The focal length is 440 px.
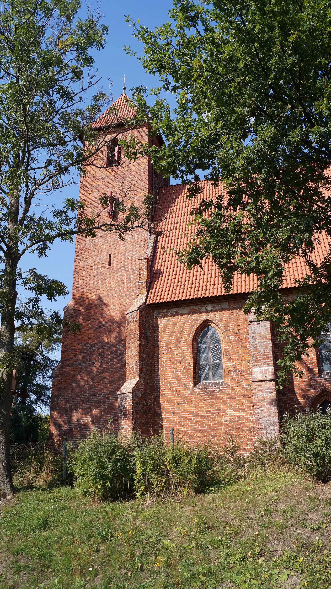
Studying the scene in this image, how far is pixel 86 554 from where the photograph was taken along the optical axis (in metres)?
7.27

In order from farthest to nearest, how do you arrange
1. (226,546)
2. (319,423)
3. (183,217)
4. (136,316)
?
(183,217) > (136,316) > (319,423) > (226,546)

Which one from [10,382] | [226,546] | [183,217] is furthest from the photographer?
[183,217]

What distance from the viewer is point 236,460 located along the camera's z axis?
11656mm

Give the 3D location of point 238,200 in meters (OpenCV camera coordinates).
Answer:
(1.40, -1.81, 8.48)

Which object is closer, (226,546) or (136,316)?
(226,546)

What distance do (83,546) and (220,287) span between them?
27.2ft

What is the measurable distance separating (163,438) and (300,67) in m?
9.60

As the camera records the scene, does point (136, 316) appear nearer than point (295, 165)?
No

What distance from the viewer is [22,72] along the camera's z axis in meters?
11.8

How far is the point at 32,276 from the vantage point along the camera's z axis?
1188cm

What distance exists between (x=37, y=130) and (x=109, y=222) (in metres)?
5.56

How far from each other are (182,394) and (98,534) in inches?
232

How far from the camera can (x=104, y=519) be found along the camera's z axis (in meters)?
8.61

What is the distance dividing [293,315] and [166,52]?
19.4 ft

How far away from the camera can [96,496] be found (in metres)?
10.0

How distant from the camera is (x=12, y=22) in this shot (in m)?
12.1

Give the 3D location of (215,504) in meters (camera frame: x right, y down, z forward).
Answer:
(0.98, 4.15, 8.73)

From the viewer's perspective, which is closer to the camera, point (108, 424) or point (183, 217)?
point (108, 424)

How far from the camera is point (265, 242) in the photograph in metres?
8.34

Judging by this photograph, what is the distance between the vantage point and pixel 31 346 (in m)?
24.0

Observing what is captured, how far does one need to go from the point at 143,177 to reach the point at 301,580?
14366 millimetres

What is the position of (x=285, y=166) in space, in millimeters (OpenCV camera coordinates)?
(2183, -2334, 8047)
